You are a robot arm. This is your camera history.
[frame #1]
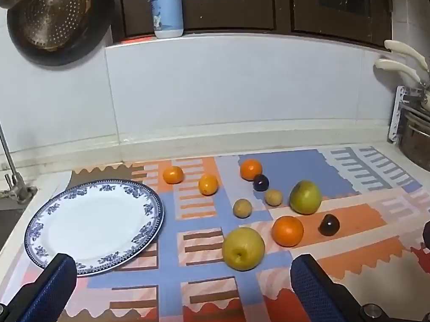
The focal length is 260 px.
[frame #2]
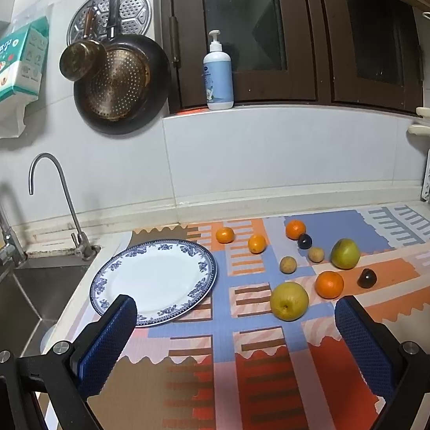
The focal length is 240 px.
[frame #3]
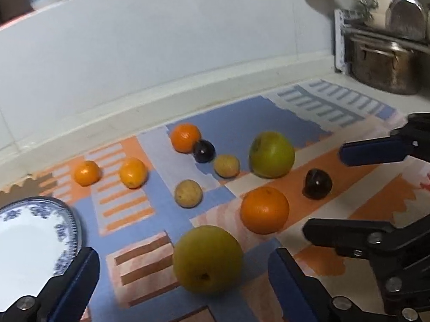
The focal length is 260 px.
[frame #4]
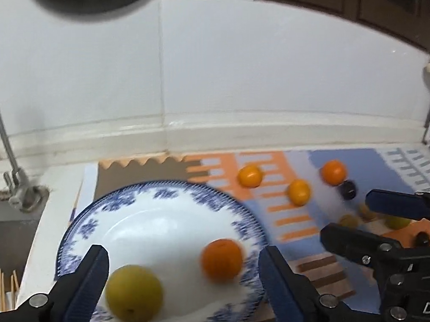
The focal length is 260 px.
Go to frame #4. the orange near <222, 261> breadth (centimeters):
3.9
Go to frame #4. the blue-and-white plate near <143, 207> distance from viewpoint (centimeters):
30.9
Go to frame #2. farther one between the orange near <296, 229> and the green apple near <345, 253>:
orange
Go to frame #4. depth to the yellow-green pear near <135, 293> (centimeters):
18.3
